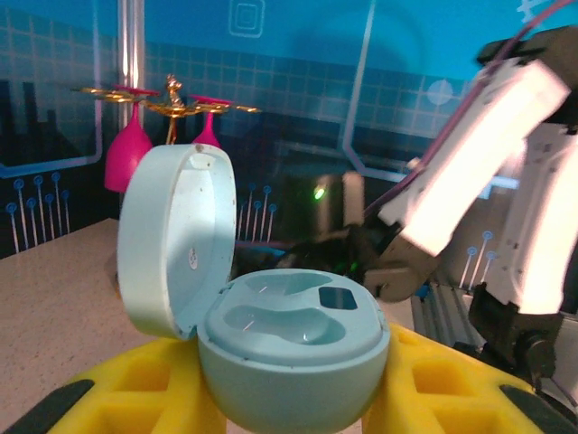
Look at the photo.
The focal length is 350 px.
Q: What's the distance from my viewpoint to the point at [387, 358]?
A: 7.2 cm
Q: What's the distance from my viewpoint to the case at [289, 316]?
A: 7.4 cm
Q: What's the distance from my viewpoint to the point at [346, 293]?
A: 8.4 cm
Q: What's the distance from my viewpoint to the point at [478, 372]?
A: 6.6 cm
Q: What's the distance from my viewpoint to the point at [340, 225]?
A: 31.7 cm
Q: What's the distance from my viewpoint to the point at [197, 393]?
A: 6.2 cm
